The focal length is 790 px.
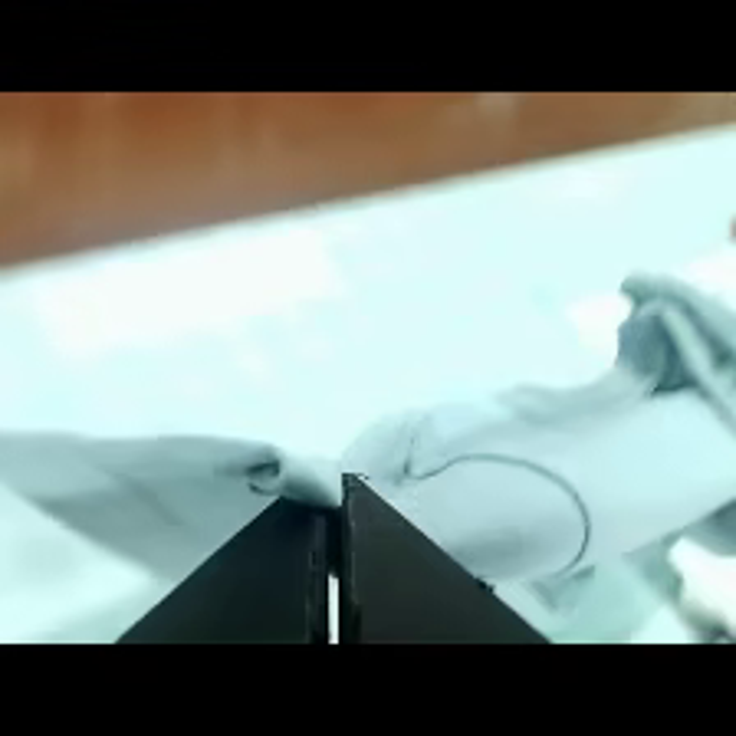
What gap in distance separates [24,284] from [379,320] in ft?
1.270

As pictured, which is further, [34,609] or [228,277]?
[228,277]

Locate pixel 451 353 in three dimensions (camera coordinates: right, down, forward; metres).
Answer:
(0.128, -0.032, 0.929)

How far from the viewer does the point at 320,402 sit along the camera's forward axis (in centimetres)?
81.9

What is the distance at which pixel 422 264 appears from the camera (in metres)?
1.018

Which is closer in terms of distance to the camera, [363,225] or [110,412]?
[110,412]

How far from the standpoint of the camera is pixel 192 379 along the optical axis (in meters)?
0.784

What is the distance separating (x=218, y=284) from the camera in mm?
881

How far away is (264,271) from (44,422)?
323 mm

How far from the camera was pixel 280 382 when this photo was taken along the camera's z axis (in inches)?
32.23

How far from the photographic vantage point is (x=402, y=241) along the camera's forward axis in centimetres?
103.4

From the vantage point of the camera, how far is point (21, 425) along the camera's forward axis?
0.692 metres

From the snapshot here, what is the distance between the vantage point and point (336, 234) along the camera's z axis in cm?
100.1

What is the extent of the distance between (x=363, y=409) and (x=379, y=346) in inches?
3.86

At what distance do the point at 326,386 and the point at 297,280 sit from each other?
15.6 centimetres

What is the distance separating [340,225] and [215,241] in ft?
0.581

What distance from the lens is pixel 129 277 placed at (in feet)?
2.765

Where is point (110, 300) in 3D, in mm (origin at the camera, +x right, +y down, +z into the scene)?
(-240, -83, 815)

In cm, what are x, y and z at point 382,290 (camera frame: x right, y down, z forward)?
(4.8, -11.0, 96.2)

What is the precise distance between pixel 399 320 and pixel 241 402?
24.5 centimetres

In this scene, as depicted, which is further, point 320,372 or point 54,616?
point 320,372
